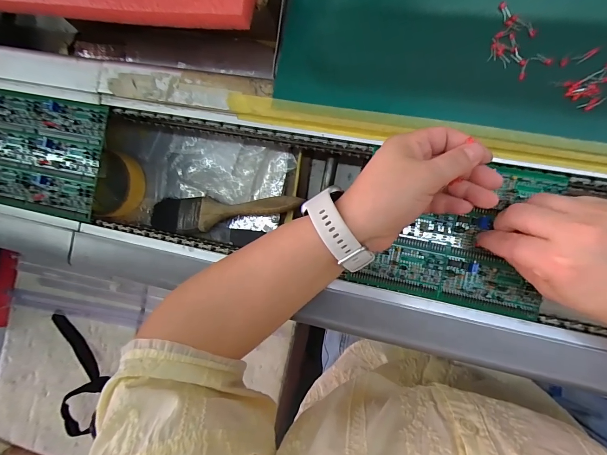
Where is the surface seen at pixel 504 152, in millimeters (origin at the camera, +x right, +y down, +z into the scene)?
(173, -65, 272)

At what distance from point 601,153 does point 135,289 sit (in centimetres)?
63.8

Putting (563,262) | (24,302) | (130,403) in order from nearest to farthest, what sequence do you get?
(563,262) < (130,403) < (24,302)

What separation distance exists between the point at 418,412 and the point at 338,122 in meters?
0.260

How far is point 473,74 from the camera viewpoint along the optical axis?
0.279 meters

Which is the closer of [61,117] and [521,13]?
[521,13]

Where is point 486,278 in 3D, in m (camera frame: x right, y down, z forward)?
(0.162, 0.045, 0.280)

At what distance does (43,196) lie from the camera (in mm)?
347

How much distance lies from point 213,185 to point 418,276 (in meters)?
0.270

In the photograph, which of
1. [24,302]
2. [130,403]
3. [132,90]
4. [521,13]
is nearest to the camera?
[130,403]

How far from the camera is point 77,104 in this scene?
1.145ft

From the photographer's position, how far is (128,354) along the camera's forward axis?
0.253 metres

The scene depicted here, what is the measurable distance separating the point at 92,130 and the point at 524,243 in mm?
425

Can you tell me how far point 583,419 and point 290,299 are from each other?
40.6 cm

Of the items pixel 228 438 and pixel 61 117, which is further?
pixel 61 117

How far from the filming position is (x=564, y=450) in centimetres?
22.0

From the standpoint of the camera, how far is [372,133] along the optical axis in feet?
0.951

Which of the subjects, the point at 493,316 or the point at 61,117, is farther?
the point at 61,117

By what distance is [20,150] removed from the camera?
0.361 m

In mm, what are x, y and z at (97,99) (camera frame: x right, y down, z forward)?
(-222, -138, 340)

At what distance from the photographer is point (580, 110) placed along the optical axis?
0.858 ft

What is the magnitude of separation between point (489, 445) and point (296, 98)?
1.037 ft

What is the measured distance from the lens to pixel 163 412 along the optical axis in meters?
0.214
